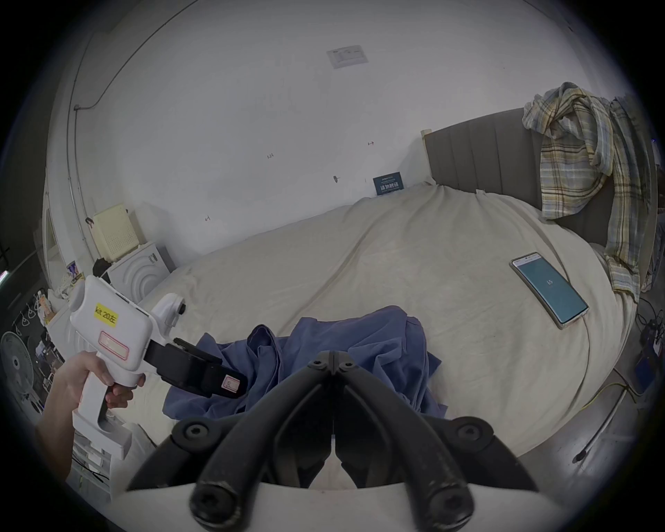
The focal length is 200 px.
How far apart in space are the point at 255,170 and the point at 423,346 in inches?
51.60

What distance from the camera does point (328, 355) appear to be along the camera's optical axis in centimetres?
10.2

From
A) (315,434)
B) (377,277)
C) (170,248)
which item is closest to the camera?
(315,434)

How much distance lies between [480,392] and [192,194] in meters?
1.737

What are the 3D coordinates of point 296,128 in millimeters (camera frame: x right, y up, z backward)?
(-220, 839, -996)

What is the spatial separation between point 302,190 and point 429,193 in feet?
2.485

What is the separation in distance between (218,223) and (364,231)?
3.940 feet

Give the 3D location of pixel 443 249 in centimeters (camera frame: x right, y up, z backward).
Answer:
(23.8, 3.6, -37.7)

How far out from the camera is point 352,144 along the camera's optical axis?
103.5 centimetres

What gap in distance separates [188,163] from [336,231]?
1.307 m

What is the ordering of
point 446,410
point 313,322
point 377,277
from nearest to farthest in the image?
point 446,410 < point 313,322 < point 377,277

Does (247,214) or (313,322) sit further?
(247,214)

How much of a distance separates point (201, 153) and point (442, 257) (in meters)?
1.556

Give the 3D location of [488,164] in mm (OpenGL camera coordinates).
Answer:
(526, 343, -465)

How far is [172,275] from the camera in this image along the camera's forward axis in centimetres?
110.8

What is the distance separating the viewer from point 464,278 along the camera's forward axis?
0.944 feet

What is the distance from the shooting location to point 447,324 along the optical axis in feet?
0.761

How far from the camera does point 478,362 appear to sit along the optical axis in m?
0.167

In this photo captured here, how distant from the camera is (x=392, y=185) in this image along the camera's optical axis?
1134mm

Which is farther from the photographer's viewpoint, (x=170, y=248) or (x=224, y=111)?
(x=170, y=248)

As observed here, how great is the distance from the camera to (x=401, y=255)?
1.368ft

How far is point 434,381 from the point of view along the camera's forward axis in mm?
175

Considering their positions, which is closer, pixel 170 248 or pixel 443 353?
pixel 443 353
